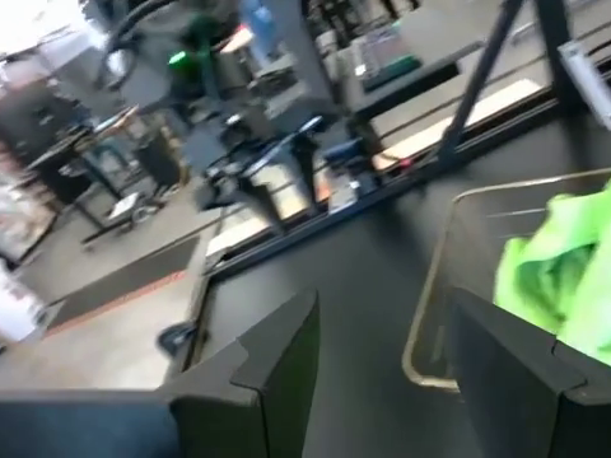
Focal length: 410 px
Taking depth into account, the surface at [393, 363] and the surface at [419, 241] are 19.9 cm apart.
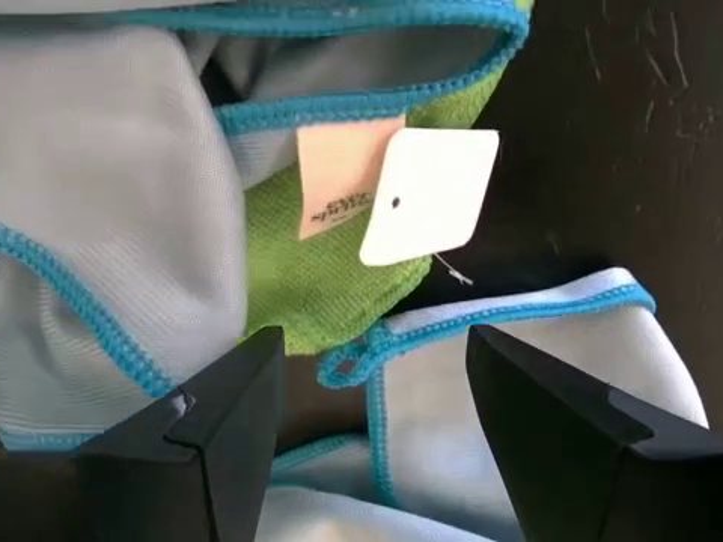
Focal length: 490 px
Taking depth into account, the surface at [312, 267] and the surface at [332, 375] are 3.5 cm apart.
